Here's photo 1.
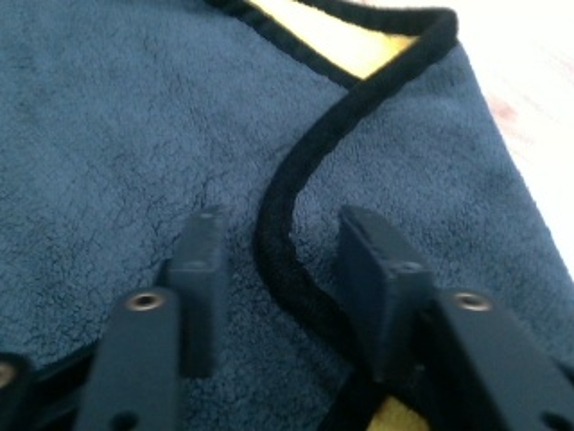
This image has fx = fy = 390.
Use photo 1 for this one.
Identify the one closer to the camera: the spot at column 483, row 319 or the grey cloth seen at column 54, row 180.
spot at column 483, row 319
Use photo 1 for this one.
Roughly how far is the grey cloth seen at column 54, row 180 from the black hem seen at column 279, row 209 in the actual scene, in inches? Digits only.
2.4
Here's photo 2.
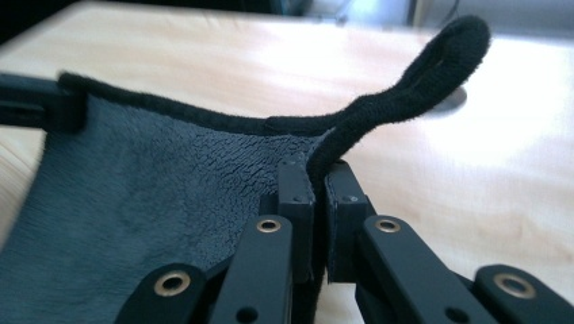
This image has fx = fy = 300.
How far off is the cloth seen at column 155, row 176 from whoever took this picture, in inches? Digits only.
6.2
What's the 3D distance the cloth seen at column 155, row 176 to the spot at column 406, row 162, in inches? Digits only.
5.8
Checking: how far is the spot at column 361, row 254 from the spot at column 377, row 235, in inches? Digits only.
0.3
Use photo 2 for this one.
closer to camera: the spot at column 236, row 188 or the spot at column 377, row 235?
spot at column 377, row 235
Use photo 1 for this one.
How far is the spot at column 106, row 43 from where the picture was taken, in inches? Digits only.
5.4
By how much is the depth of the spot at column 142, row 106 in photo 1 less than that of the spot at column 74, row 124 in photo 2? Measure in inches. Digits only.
1.7
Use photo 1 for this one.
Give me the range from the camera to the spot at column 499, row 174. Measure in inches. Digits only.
4.6
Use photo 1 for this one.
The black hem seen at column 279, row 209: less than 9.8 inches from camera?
Yes
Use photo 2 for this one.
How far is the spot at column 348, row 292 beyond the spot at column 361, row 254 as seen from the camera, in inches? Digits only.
2.9
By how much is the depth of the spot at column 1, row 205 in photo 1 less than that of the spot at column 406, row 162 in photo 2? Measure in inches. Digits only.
3.6
